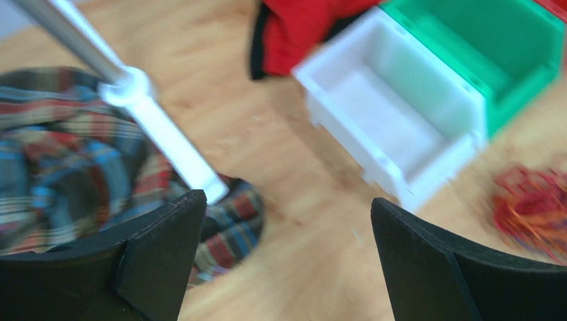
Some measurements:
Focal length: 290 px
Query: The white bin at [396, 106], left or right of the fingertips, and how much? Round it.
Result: right: 13 cm
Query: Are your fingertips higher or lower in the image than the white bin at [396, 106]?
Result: lower
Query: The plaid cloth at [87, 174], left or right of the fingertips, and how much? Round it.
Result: left: 20 cm
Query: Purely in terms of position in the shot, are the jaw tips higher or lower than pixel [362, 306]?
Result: higher
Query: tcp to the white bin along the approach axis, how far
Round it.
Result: 20 cm
